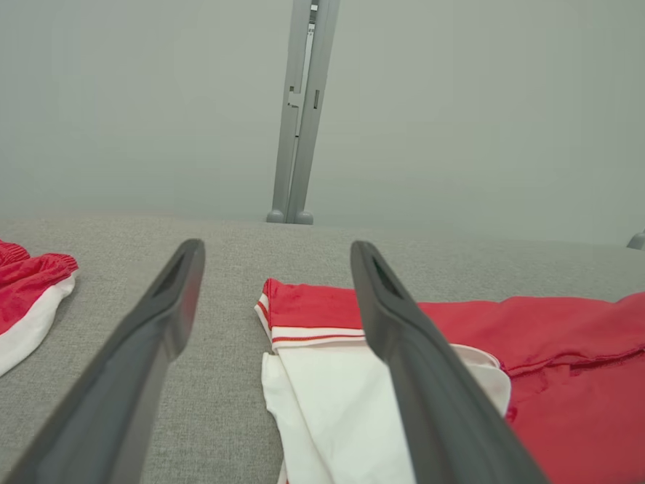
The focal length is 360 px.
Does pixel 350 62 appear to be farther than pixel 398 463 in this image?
Yes

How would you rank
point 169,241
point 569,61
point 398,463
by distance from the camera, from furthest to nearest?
point 569,61
point 169,241
point 398,463

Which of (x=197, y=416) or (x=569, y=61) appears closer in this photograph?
(x=197, y=416)

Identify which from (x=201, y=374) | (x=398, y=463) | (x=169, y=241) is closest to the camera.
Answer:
(x=398, y=463)

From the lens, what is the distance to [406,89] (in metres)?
0.73

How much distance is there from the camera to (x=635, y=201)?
100.8cm

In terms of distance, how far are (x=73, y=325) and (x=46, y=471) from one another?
26.6 cm

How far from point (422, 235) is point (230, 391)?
364 millimetres

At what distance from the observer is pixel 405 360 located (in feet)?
0.26

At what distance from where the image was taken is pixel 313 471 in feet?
0.63

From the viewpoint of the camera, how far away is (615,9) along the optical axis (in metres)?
0.74

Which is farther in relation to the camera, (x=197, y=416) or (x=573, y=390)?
(x=573, y=390)

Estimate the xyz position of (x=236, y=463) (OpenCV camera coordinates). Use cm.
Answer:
(-4.9, 12.8, 20.1)

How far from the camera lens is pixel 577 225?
1010mm

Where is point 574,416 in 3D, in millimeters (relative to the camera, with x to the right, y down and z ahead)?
(167, 117, 259)

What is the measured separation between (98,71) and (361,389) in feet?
2.24

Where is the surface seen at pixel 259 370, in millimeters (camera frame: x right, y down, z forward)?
(-46, 93, 256)

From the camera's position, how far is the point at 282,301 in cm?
29.0

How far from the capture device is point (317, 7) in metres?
0.62

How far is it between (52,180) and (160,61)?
338mm

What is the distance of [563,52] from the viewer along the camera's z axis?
76.1 centimetres

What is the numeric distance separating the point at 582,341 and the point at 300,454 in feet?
0.82
